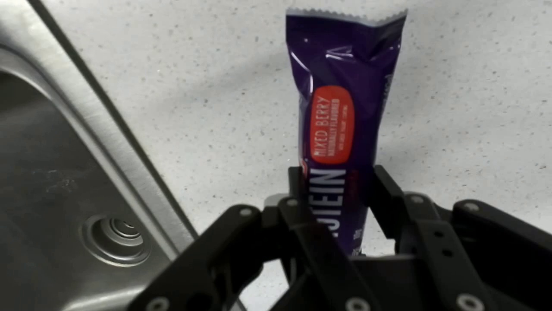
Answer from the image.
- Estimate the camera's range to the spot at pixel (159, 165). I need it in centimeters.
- Approximately 28.6 cm
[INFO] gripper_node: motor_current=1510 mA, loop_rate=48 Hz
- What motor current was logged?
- The logged motor current was 1510 mA.
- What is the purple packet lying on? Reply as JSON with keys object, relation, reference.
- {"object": "purple packet", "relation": "on", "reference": "speckled white countertop"}
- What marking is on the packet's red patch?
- The red patch has the words "Mixed Berry" printed on it in pale letters.
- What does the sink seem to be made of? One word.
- Metal
